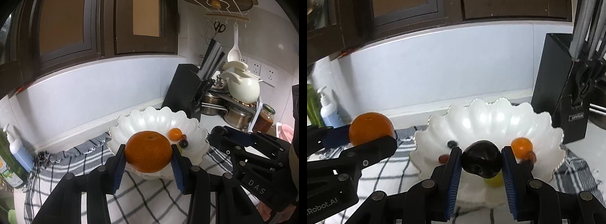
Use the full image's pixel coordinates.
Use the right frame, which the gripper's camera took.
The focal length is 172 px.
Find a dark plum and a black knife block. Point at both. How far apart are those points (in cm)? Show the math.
Dark plum: at (482, 159), depth: about 11.0 cm
Black knife block: at (568, 91), depth: about 30.1 cm
Offset in the image plane: about 17.8 cm
Depth offset = 30.1 - 11.0 = 19.1 cm
Total distance = sqrt(offset in the image plane^2 + depth offset^2) = sqrt(17.8^2 + 19.1^2) = 26.1 cm
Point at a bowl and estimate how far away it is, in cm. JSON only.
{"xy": [496, 118], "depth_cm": 41.6}
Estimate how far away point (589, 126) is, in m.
0.399
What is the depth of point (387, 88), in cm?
42.4
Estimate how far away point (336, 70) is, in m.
0.362
